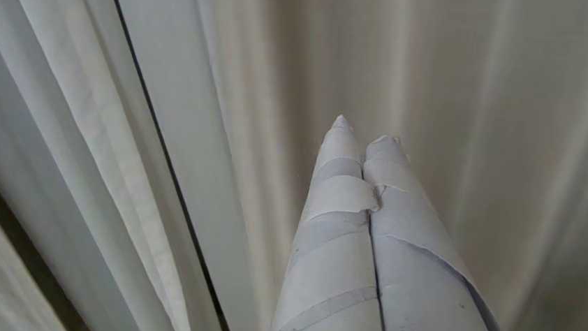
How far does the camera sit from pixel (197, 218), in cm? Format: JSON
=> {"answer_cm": 90.4}
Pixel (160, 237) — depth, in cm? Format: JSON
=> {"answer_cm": 81.4}
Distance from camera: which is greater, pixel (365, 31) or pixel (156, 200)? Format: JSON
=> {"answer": "pixel (156, 200)"}
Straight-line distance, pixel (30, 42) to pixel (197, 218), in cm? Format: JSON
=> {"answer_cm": 42.6}
